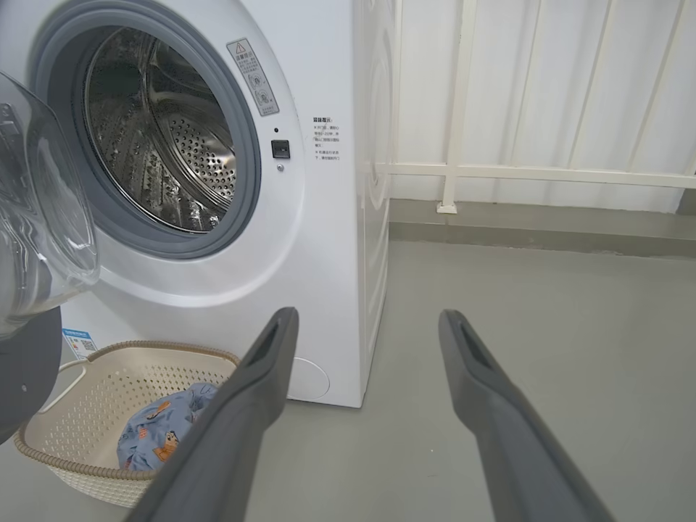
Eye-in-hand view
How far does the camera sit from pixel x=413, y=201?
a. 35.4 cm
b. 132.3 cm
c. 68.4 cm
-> b
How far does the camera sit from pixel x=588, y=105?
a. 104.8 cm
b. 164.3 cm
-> a
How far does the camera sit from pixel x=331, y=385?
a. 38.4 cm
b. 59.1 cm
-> b
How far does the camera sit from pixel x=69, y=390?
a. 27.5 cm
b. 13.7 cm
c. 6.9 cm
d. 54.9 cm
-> d
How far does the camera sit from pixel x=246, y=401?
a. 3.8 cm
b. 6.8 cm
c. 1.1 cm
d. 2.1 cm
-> b
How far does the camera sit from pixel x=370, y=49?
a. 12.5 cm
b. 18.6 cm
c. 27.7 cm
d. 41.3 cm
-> d
